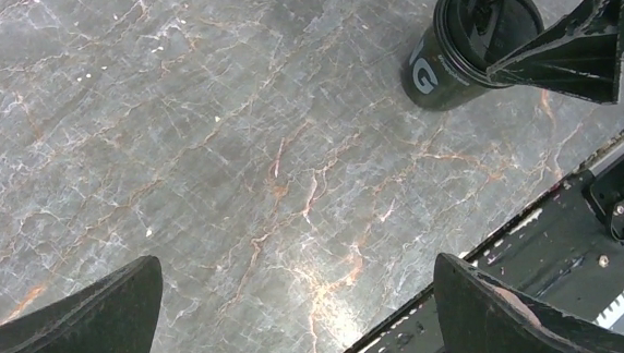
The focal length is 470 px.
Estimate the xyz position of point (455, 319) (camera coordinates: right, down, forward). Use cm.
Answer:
(3.9, 3.9, 12.7)

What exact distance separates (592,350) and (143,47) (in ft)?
1.259

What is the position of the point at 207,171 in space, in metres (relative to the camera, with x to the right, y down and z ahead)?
(-0.083, -0.004, 0.374)

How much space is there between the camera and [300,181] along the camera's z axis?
1.289 feet

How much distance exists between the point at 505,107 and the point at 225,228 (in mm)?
299

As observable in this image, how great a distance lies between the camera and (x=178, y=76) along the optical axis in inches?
15.24

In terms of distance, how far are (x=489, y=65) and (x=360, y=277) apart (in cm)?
18.9

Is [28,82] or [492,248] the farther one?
[492,248]

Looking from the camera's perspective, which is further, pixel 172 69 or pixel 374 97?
pixel 374 97

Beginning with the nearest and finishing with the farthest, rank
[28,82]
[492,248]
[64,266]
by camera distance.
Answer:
[64,266] < [28,82] < [492,248]

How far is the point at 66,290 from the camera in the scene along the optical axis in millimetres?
323

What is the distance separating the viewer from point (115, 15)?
1.266 ft

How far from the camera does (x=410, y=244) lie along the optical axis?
40.6 centimetres

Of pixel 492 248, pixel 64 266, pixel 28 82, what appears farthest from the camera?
pixel 492 248

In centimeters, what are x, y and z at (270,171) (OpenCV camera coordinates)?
(-3.5, -0.4, 38.8)

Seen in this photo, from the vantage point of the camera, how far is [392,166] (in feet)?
1.379

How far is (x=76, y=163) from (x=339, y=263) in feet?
0.711

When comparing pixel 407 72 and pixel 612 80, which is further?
pixel 407 72

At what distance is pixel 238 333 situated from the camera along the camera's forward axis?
1.140ft

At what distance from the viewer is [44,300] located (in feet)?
1.043

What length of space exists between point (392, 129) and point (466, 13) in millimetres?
116

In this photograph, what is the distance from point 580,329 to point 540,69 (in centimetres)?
25.4

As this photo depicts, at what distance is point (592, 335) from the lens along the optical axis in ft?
0.277
